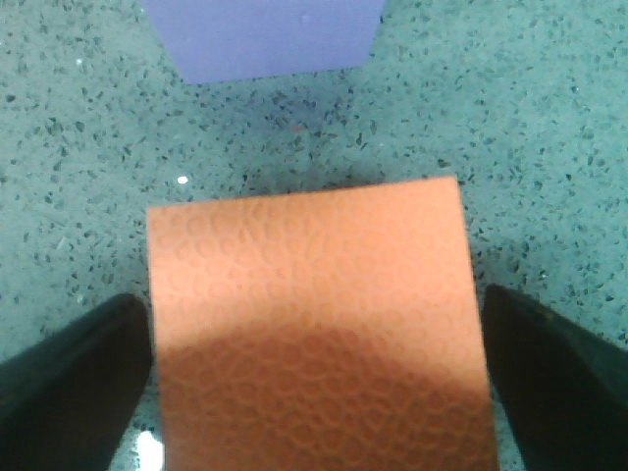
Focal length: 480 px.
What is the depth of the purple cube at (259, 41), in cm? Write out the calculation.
Actual span ≈ 6.0 cm
Edge pixels: (164, 41), (371, 41)
Apparent span = 371 - 164 = 207 px
Depth = focal length * actual span / apparent span = 480 * 6.0 / 207 = 13.9 cm
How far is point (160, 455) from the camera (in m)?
0.141
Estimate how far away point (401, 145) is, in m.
0.157
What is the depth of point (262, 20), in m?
0.126
